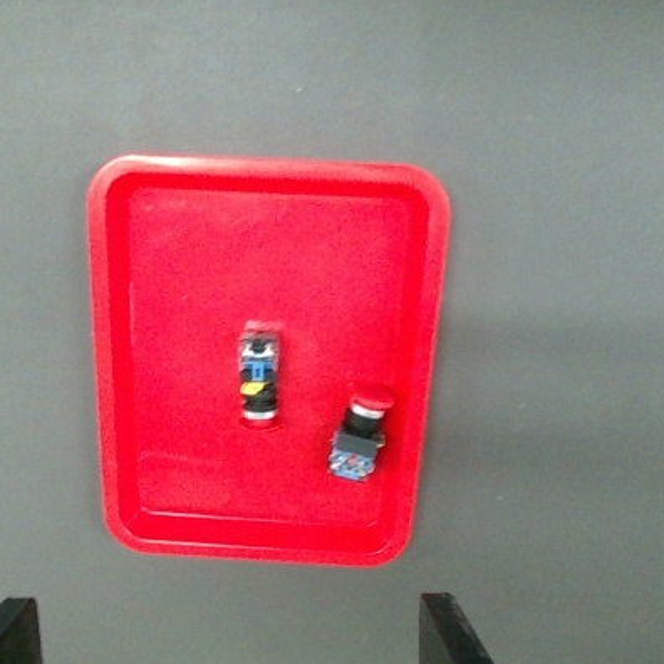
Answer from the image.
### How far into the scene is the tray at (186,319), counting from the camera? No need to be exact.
53 centimetres

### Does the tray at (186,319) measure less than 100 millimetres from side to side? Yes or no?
no

